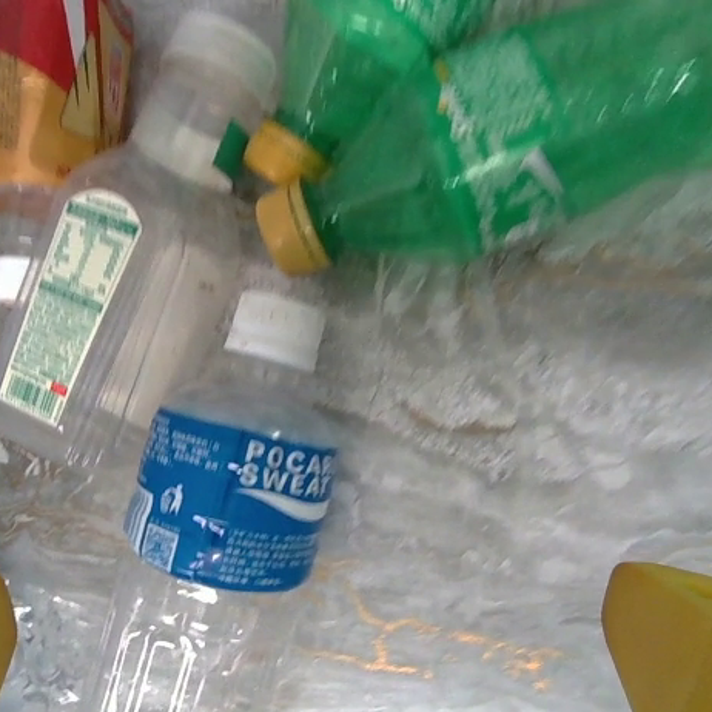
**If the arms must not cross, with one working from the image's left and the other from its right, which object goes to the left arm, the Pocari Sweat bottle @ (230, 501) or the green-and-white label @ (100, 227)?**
the green-and-white label

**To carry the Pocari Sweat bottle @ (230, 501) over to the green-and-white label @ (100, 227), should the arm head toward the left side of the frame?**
yes

